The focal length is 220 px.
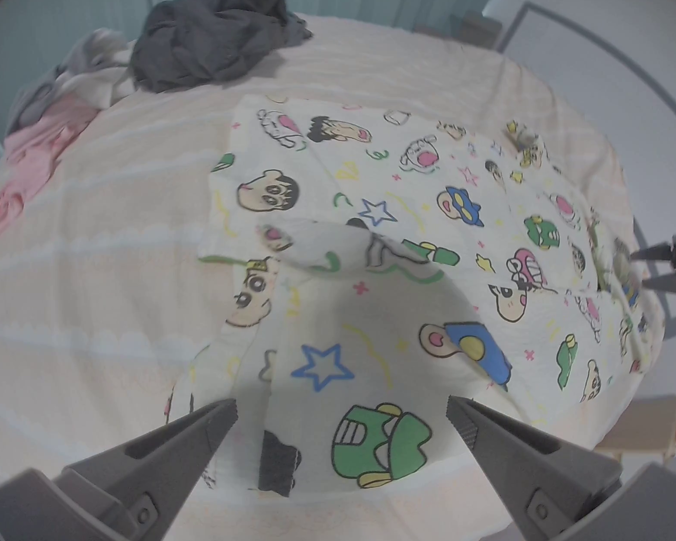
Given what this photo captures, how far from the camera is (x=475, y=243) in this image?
0.168 meters

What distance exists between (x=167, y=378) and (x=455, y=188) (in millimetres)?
266

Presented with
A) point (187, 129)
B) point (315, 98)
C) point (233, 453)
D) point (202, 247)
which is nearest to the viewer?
point (233, 453)

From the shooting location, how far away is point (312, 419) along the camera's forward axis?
0.089 meters

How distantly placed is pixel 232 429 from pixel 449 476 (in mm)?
127

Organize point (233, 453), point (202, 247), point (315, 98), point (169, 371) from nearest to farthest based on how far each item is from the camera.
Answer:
point (233, 453) < point (169, 371) < point (202, 247) < point (315, 98)

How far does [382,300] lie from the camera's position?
0.116 metres

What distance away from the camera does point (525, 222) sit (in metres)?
0.201

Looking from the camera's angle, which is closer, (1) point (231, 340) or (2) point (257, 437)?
(2) point (257, 437)

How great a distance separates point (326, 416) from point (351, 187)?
15.4cm

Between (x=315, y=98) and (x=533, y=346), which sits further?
(x=315, y=98)

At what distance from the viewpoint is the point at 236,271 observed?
0.128 metres

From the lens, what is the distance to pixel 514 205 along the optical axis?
0.678 ft

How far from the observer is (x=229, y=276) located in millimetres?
131

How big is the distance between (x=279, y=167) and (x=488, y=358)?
17.9cm

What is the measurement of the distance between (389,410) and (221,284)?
0.118 m

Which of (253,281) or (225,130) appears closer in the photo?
(253,281)

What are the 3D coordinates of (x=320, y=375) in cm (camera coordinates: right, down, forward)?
(-0.8, 4.9, 9.8)

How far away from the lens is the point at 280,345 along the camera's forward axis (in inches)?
4.02

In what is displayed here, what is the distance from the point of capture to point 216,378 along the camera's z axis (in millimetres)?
89

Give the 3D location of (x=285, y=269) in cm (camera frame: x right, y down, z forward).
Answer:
(-3.0, -0.1, 12.5)

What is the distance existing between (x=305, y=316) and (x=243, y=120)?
0.611ft

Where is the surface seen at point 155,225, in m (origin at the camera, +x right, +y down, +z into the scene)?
(-0.134, -0.036, 0.138)
